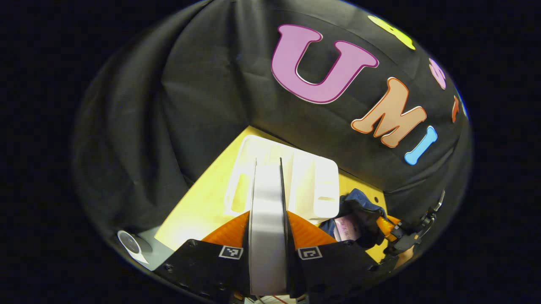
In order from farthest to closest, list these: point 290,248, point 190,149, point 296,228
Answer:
point 190,149
point 296,228
point 290,248

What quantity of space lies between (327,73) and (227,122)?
0.482m

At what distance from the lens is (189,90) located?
0.381 m

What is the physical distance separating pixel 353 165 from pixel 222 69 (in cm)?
79.1

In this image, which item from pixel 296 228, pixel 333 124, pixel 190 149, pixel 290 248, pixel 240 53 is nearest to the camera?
pixel 290 248

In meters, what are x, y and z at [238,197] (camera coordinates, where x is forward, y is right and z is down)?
(0.387, -0.100, 0.150)

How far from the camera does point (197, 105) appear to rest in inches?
17.76

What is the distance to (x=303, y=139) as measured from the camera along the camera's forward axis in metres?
0.596

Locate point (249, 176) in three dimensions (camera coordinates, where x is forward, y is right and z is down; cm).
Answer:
(45.4, -7.6, 8.6)

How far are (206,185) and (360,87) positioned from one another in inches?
23.32

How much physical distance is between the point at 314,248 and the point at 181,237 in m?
0.351

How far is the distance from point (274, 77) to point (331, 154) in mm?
464

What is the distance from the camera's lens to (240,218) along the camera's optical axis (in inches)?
4.63

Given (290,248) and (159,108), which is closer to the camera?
(290,248)

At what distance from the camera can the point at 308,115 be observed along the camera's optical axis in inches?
18.74

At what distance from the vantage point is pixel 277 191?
142mm

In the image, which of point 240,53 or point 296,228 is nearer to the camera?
point 296,228

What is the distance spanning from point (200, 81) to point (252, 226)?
20.73 inches

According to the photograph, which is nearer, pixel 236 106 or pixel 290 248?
pixel 290 248

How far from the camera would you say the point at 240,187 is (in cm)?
41.4

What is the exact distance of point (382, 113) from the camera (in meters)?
0.337

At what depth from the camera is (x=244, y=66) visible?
384 millimetres

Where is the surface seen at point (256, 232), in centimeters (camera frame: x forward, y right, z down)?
(10.1, -1.3, 7.8)
